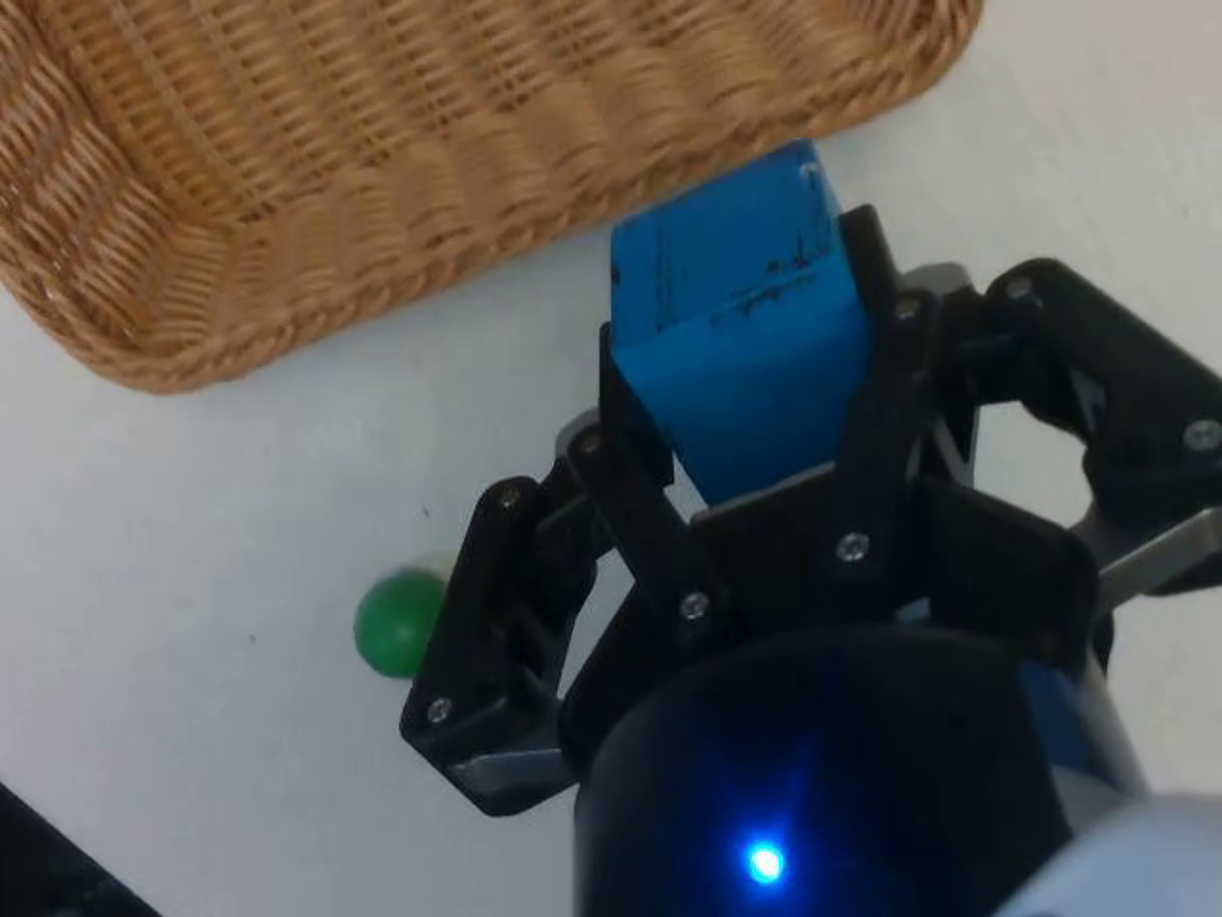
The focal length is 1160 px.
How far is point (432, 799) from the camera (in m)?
0.58
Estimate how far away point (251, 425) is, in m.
0.46
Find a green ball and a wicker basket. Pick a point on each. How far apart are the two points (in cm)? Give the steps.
Green ball: pixel (396, 612), depth ≈ 46.7 cm
Wicker basket: pixel (239, 176), depth ≈ 38.7 cm
Gap in the image plane ≈ 15.8 cm
Depth gap = 46.7 - 38.7 = 8.0 cm
Total distance = √(gap in the image plane² + depth gap²) = √(15.8² + 8.0²) = 17.7 cm
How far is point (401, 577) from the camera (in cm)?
48.2
